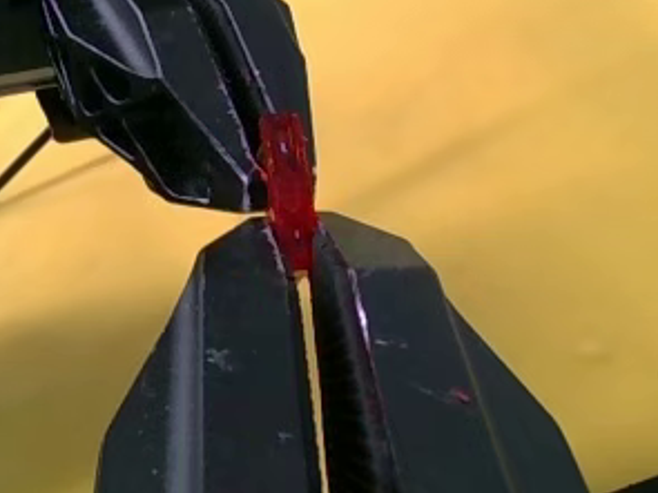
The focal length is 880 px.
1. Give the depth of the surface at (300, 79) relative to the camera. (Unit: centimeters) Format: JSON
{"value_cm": 10.9}
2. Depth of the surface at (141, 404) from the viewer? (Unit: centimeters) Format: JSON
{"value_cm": 6.8}
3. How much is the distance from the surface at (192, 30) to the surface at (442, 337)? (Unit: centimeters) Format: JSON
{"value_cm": 6.2}
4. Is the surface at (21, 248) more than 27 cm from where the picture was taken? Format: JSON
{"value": true}
